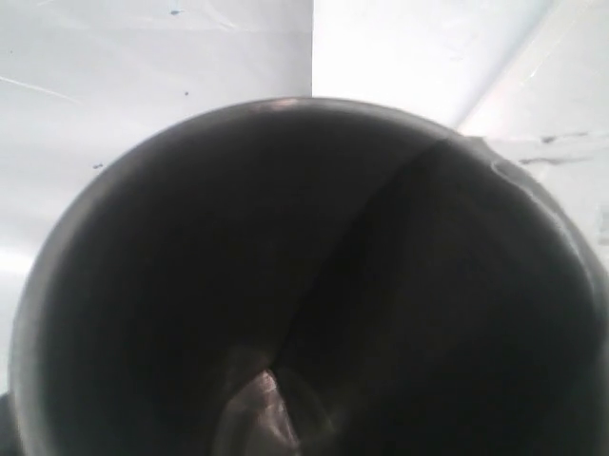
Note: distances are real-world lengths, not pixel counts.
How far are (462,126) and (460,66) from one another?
50 mm

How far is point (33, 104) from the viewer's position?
516 millimetres

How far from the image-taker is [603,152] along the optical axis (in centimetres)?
28.6

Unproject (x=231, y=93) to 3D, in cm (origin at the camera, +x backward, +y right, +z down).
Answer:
(-60.0, -9.1, -14.6)

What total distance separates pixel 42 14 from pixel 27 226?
23.5cm

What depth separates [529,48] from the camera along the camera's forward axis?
319mm

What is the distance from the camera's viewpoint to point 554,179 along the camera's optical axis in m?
0.319

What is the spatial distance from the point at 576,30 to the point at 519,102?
2.29 inches

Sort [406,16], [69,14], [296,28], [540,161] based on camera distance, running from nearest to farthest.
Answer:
[540,161], [406,16], [69,14], [296,28]

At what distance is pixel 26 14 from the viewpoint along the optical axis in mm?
491

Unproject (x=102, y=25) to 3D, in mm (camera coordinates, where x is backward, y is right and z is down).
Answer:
(-521, -221, -201)

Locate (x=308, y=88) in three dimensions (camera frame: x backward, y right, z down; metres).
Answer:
(-0.644, 0.008, -0.163)

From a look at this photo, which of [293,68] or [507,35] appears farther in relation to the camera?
[293,68]

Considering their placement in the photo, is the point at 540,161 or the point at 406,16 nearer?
the point at 540,161

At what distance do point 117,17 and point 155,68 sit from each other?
0.065 meters

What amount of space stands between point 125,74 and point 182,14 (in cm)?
9.6

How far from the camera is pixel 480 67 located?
367mm

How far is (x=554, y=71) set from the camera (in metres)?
0.308

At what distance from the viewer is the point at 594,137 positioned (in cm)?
29.0

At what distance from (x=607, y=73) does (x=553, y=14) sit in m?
0.053

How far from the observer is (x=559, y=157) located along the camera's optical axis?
0.314 meters

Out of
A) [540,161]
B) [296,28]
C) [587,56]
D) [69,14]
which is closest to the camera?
[587,56]
